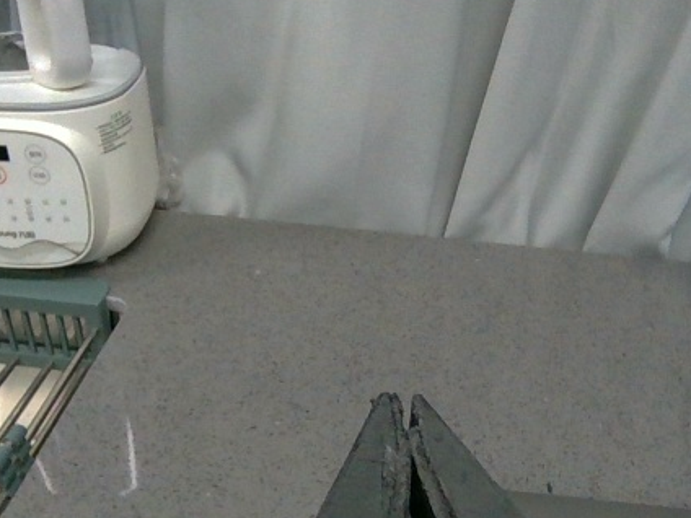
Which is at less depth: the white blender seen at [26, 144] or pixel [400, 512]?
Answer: Pixel [400, 512]
